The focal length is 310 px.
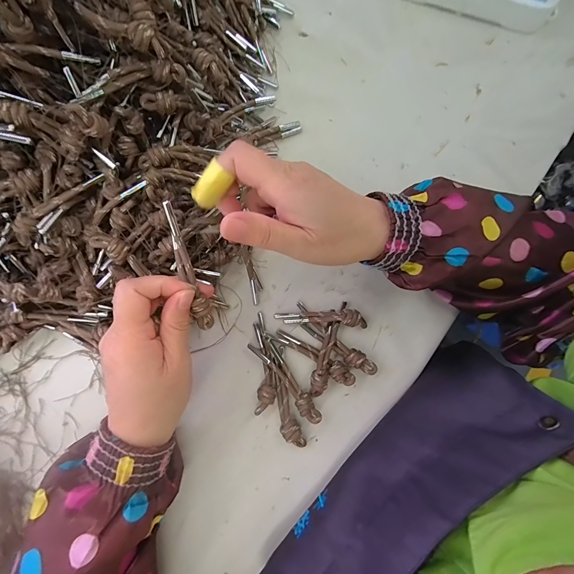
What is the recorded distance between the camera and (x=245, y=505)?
10.47 inches

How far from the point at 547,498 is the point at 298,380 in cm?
17.9

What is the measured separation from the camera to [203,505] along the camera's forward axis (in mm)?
266

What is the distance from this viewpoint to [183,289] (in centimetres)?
21.1

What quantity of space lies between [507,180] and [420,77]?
154 millimetres

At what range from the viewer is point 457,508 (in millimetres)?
187

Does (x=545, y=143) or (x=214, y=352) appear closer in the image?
(x=214, y=352)

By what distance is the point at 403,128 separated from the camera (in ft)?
1.12

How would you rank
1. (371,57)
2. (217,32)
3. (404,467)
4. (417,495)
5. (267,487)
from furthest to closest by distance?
(371,57), (217,32), (267,487), (404,467), (417,495)

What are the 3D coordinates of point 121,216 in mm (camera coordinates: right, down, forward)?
(-134, -57, 249)

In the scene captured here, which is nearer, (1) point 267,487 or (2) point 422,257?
(2) point 422,257

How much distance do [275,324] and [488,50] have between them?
15.90 inches

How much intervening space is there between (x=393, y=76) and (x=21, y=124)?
1.179ft

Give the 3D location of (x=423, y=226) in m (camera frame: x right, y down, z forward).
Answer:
(0.094, -0.042, 0.213)

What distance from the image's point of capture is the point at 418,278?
0.23 m

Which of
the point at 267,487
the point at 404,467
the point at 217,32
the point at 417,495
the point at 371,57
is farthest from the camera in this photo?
the point at 371,57

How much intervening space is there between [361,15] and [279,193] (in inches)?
13.57

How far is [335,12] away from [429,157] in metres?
0.22

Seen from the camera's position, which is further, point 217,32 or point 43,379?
point 217,32

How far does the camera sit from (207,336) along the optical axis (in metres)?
0.29

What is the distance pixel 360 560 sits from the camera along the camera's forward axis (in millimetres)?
199

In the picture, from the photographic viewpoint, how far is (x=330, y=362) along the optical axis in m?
0.28

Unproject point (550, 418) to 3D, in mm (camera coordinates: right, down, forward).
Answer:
(182, 91, 214)
